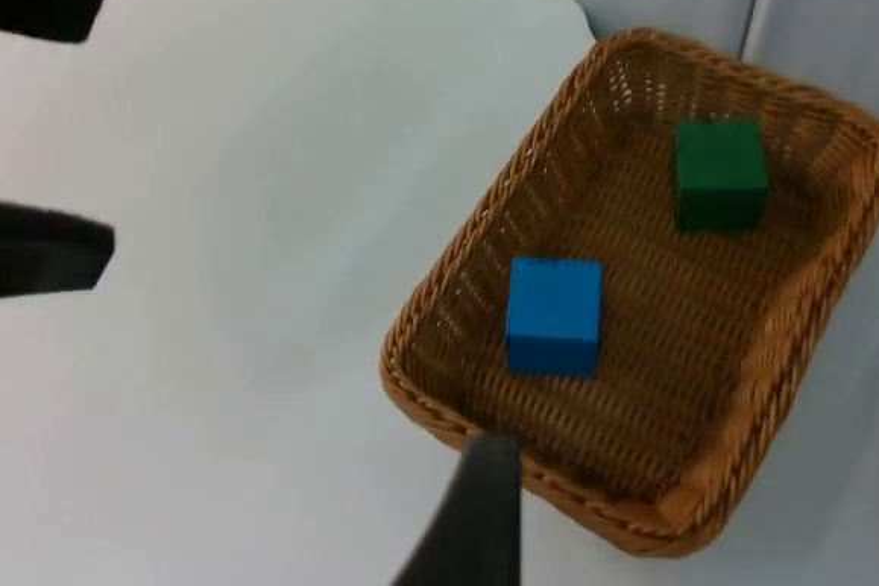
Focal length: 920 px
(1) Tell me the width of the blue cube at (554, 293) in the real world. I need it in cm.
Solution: 5cm.
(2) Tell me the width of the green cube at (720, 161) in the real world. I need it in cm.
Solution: 5cm.
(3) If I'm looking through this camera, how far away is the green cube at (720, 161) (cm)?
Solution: 54cm.
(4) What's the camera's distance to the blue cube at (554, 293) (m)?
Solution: 0.50m.
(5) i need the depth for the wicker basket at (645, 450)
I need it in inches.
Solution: 20in.
